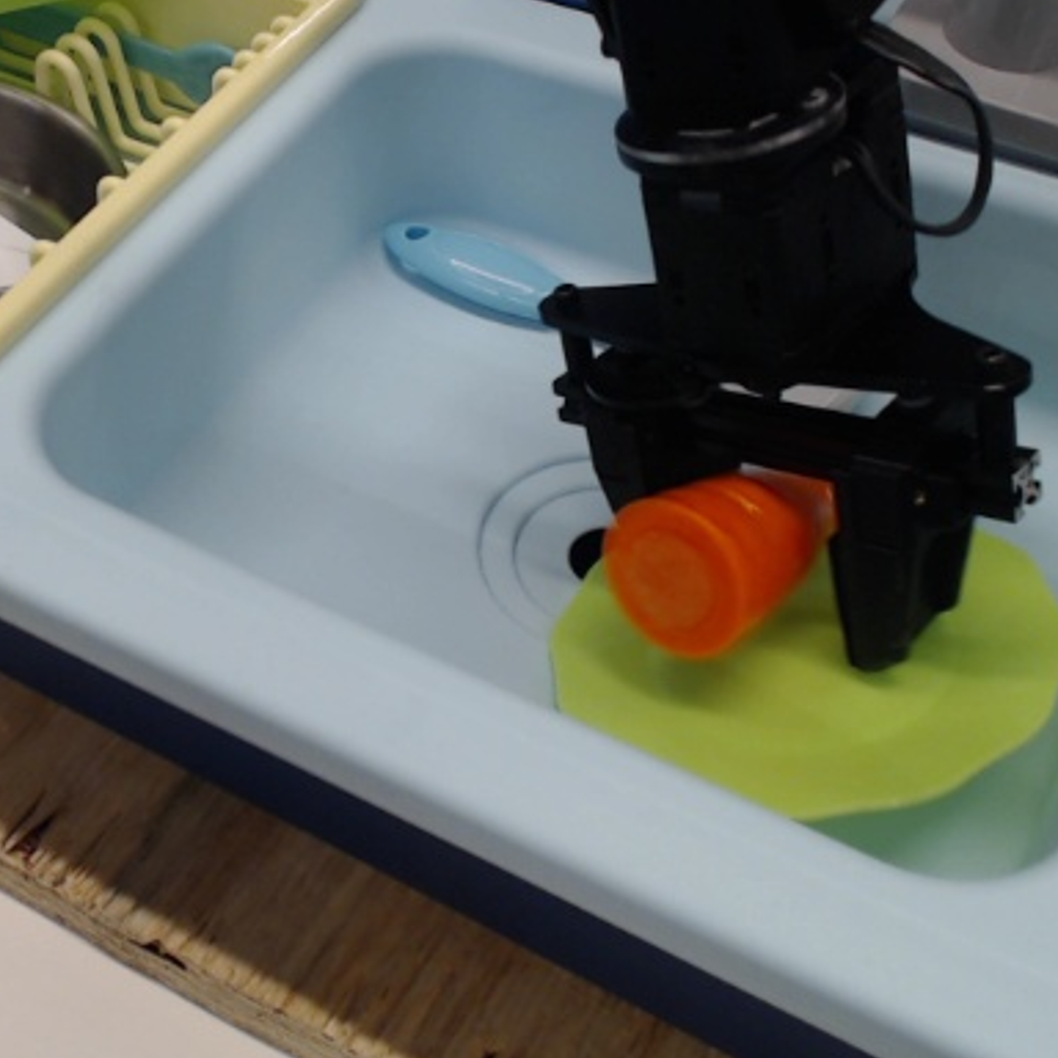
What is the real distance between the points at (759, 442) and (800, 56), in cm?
7.6
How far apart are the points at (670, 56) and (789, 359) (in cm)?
5.9
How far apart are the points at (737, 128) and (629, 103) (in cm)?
2.1
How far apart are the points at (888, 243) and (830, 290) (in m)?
0.020
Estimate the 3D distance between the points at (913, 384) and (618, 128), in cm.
6.8
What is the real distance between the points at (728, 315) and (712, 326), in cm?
0.5
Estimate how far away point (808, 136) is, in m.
0.282
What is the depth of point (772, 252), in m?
0.292
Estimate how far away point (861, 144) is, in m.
0.303
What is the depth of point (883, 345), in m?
0.300
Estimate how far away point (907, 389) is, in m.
0.289
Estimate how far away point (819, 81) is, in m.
0.295
